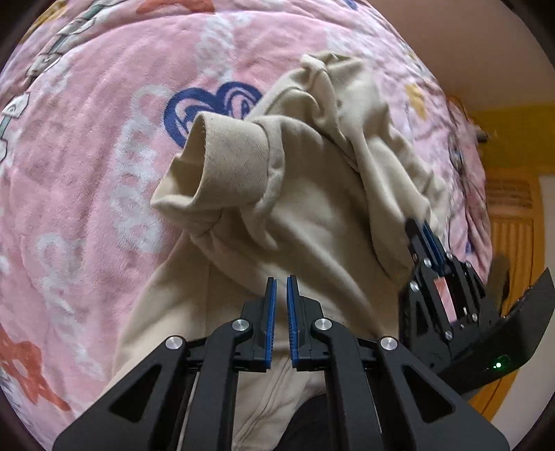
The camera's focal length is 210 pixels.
> does point [260, 125] sit further than 30 cm away from the lens
Yes or no?
No.
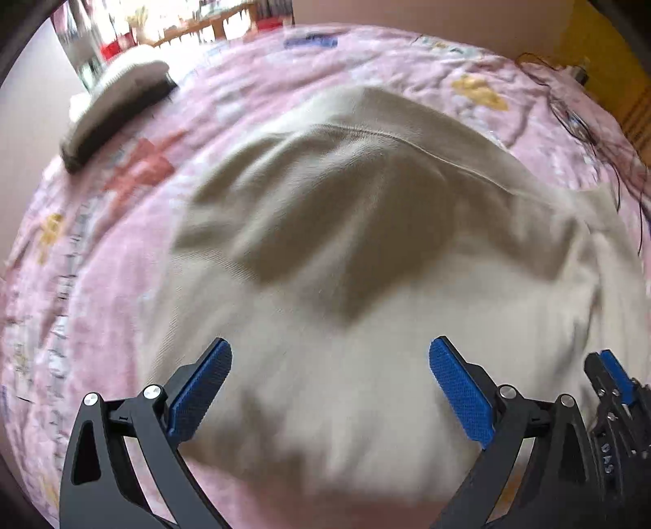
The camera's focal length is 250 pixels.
> does point [222, 346] sit further than 21 cm away from the lens
Yes or no?
No.
